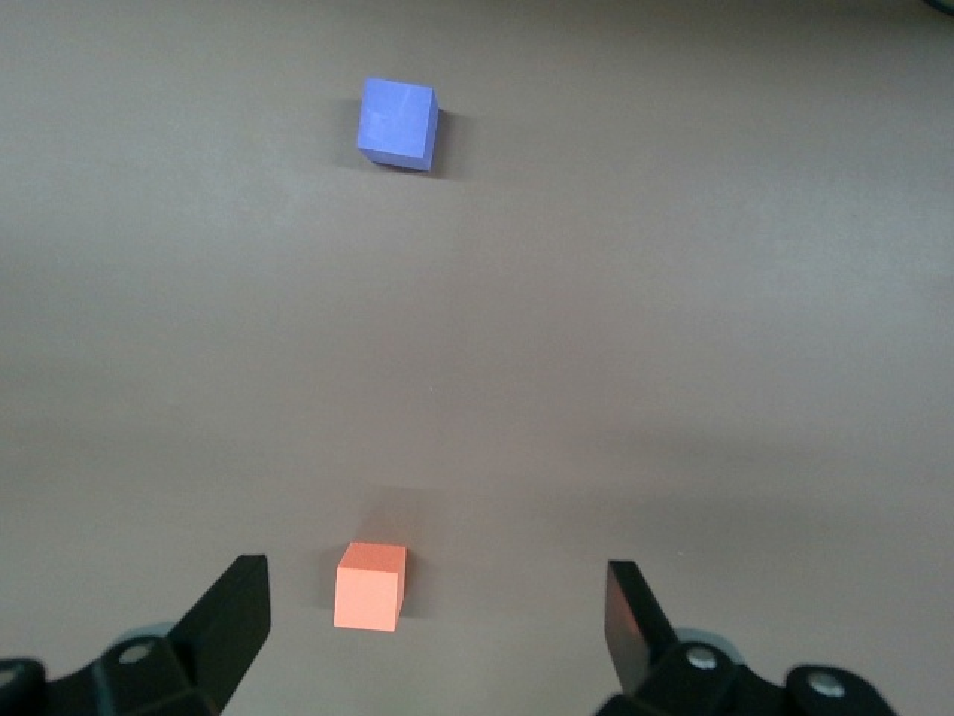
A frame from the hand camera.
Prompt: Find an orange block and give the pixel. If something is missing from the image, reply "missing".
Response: <370, 586>

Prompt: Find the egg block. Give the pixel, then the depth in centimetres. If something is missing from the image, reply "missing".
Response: missing

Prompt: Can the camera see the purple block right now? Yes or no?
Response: Yes

